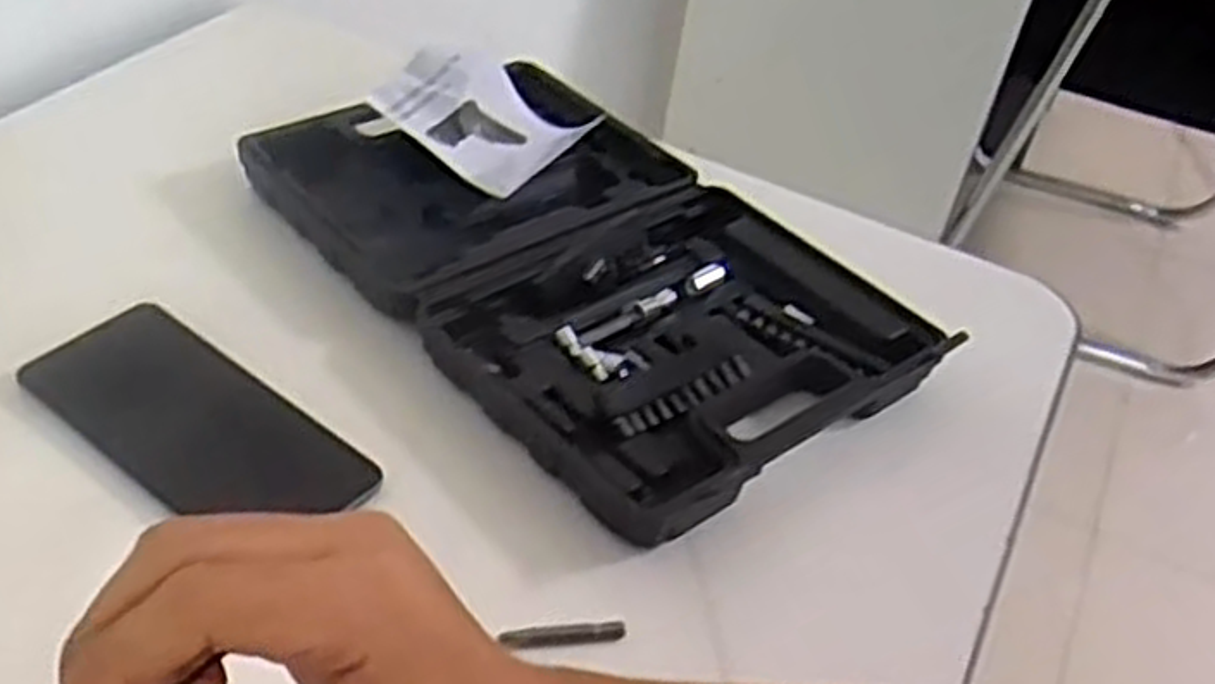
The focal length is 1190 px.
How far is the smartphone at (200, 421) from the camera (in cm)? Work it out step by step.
Edges: (17, 371), (382, 479)
True span parallel to the image plane ~ 17.0 cm
Span in pixels = sqrt((382 - 17)**2 + (479 - 371)**2) = 381 px
Depth = focal length * true span / span in pixels = 1190 * 17.0 / 381 = 53.1 cm
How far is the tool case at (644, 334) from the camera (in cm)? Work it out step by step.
Edges: (236, 146), (965, 338)
True span parallel to the image plane ~ 39.9 cm
Span in pixels = sqrt((965 - 236)**2 + (338 - 146)**2) = 754 px
Depth = focal length * true span / span in pixels = 1190 * 39.9 / 754 = 63.0 cm
